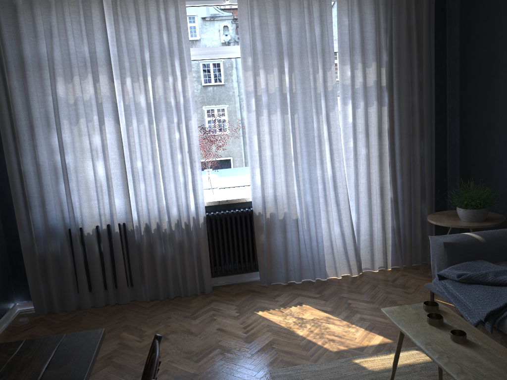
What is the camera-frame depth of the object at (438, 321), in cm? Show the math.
Opposite edges: (423, 302), (462, 343)
Actual span across the view ≈ 26.2 cm
Span in the image = √((462 - 423)² + (343 - 302)²) = 57 px
Focal length ≈ 440 px
Distance = focal length · actual span / span in the image = 440 · 26.2 / 57 = 202.2 cm
